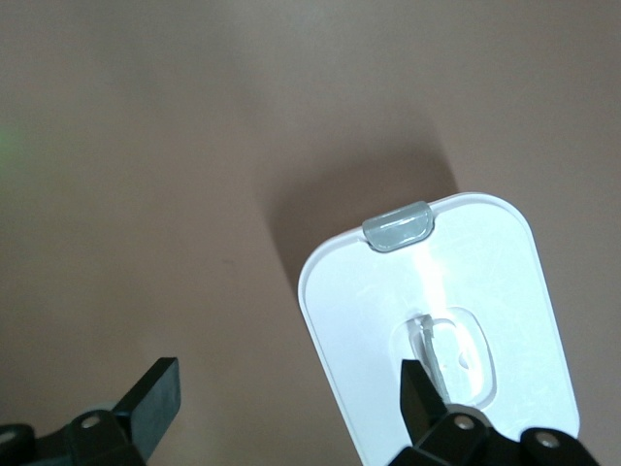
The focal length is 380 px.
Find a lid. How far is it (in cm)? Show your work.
Position in the image: (456, 300)
Edges: (322, 364), (551, 305)
Size in the image = √((551 − 322)² + (364 − 305)²) = 236 px
Physical size ≈ 23.9 cm
Depth = focal length × physical size ÷ size in the image = 380 × 23.9 ÷ 236 = 38.5 cm
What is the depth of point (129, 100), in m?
0.49
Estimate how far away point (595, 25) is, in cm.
45.2
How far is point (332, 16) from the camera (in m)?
0.46
